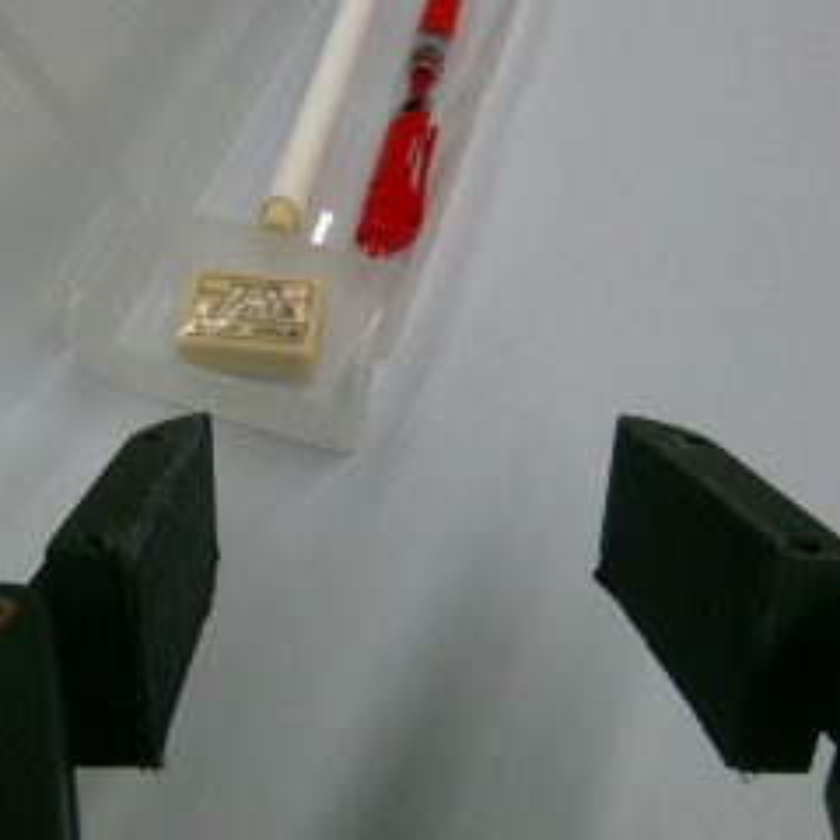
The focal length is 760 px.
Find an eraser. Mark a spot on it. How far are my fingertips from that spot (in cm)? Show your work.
Where the fingertips would meet: pixel (411, 470), depth: about 11.4 cm
Eraser: pixel (250, 323), depth: about 17.9 cm
Forward = object depth - fingertip depth = 17.9 - 11.4 = 6.5 cm
Right of the fingertips: about -3.2 cm
Down from the fingertips: about -3.0 cm
Straight-line distance = sqrt(forward^2 + right^2 + down^2) = sqrt(6.5^2 + (-3.2)^2 + (-3.0)^2) = 7.8 cm
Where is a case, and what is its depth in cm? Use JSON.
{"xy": [138, 134], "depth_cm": 23.2}
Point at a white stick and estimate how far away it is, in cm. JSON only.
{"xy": [302, 159], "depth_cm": 20.7}
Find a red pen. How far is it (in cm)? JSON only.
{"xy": [390, 222], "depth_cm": 19.8}
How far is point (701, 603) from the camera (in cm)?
8.1
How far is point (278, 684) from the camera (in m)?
0.153
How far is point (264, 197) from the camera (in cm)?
20.2
